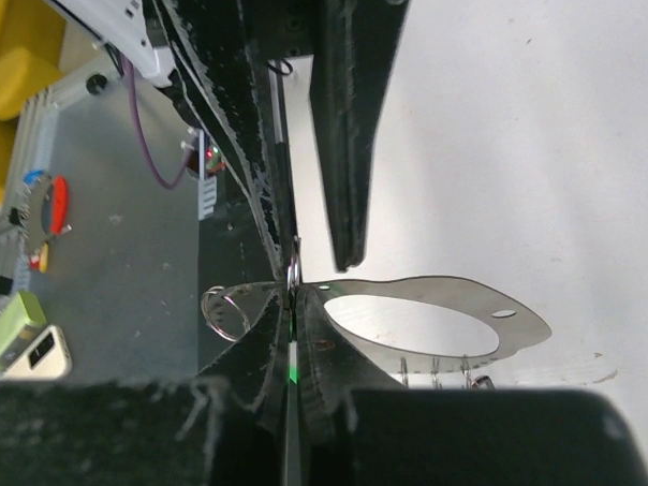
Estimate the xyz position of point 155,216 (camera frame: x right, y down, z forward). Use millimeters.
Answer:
(-230, -36, 616)

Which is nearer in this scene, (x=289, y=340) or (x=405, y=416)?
(x=405, y=416)

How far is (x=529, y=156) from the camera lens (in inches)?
16.75

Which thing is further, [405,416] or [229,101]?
[229,101]

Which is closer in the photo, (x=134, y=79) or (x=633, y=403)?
(x=633, y=403)

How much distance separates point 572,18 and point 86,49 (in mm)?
2647

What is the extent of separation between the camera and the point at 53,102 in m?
0.858

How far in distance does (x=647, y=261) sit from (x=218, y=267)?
405mm

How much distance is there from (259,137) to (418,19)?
0.494 metres

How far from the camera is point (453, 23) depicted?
0.516 meters

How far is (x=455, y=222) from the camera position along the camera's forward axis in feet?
1.420

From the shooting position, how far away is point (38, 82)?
2064mm

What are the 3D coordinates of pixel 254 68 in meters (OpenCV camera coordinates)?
(-0.017, -0.044, 0.115)

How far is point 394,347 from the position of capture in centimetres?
41.2

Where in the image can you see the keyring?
(529, 327)

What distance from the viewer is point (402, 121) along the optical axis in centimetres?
49.8

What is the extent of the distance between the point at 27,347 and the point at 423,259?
56.0 cm

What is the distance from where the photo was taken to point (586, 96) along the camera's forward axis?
423 mm
